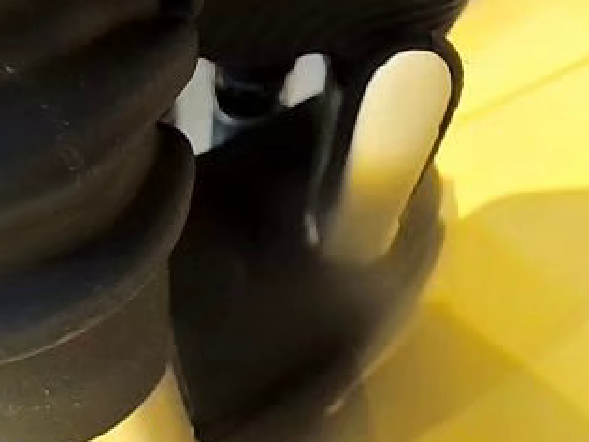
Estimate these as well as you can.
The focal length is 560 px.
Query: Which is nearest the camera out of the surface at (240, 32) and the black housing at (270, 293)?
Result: the surface at (240, 32)
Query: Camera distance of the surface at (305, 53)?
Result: 3.6 in
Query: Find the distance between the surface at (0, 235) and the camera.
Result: 2.2 in
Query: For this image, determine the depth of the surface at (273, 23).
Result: 3.3 in
